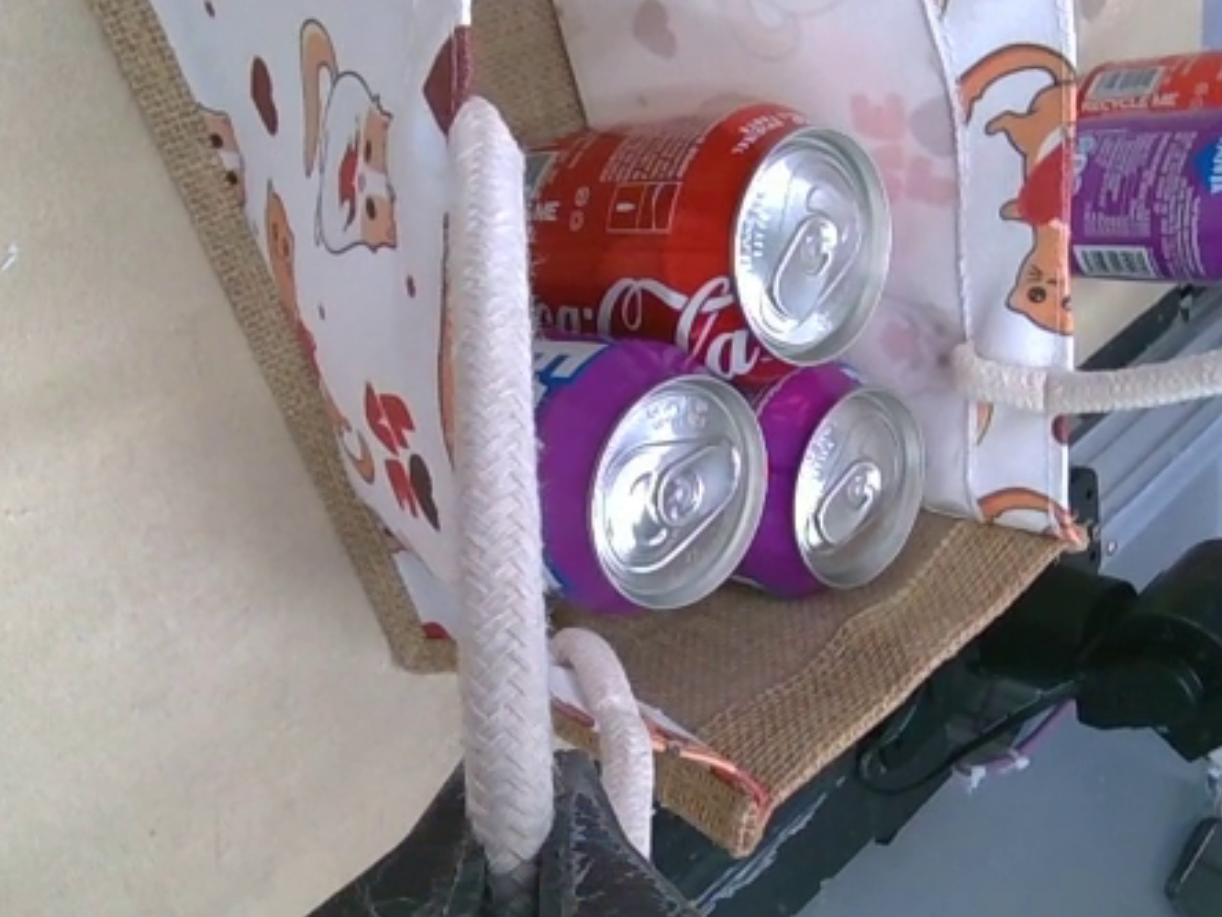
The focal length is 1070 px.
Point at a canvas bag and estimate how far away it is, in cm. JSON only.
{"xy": [265, 39], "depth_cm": 22.4}
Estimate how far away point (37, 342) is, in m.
0.257
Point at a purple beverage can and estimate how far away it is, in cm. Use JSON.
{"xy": [650, 447], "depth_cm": 23.6}
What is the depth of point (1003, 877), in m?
0.644
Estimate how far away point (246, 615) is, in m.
0.309
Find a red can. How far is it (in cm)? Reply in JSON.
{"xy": [725, 238], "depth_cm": 23.5}
